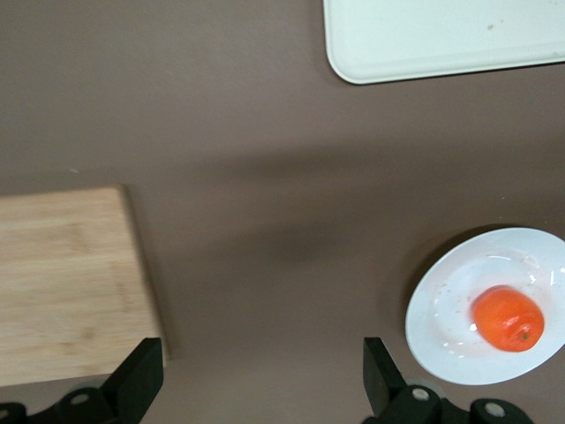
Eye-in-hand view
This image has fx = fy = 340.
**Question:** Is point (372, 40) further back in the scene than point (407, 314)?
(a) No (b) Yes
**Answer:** (a) No

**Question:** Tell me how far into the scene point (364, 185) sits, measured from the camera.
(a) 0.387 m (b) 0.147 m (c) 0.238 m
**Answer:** (a) 0.387 m

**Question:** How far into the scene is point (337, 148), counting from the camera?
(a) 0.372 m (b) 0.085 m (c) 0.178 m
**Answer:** (a) 0.372 m

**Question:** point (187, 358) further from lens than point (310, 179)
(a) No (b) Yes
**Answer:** (b) Yes

